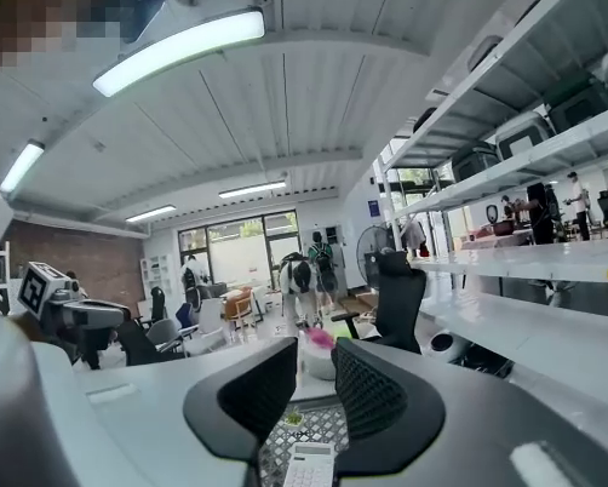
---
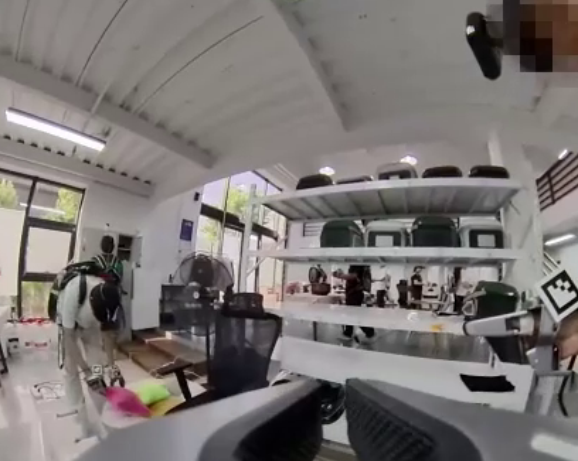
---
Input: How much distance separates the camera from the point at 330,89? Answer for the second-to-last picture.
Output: 5.3 feet
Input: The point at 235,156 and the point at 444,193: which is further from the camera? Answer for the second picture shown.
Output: The point at 235,156
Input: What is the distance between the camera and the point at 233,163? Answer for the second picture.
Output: 9.7 feet
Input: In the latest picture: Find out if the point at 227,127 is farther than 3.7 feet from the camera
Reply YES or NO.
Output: YES
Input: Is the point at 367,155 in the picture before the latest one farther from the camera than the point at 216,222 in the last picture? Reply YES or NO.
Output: NO
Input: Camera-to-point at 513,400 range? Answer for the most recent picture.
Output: 1.7 feet
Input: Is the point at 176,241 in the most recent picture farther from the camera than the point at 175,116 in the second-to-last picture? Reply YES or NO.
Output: YES
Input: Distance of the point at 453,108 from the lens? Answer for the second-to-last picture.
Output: 2.1 feet
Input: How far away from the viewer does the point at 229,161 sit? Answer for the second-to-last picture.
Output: 8.8 feet
